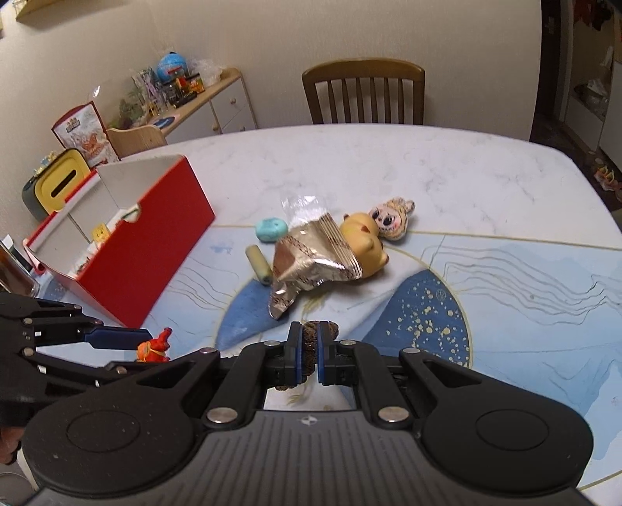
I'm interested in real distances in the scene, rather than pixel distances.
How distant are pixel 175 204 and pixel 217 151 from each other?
284 millimetres

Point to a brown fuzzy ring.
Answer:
(309, 337)

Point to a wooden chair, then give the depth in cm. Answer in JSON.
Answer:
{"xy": [364, 68], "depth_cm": 88.6}

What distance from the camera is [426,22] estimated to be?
0.760m

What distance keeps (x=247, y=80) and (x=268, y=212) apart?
1010 millimetres

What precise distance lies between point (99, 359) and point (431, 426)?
0.379 m

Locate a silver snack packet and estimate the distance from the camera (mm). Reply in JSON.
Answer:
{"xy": [311, 264], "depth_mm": 264}

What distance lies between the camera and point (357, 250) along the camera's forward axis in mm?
263

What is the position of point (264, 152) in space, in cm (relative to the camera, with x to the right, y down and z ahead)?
(-8.6, -18.8, 52.0)

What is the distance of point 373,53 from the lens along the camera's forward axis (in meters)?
0.916

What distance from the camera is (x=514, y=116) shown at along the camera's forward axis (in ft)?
3.041

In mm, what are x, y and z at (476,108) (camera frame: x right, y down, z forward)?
(689, -604, 966)

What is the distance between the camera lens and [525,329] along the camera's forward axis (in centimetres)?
21.9

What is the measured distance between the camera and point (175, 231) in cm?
34.0

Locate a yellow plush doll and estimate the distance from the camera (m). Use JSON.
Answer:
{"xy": [370, 233], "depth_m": 0.279}

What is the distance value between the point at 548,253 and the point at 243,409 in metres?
0.369

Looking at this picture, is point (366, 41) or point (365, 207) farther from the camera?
point (366, 41)

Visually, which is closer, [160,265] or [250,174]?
[160,265]

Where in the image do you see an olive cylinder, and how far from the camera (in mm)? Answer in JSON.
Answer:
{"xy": [259, 264], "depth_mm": 306}

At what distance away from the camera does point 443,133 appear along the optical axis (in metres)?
0.472

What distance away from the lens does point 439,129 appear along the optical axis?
48.5 cm
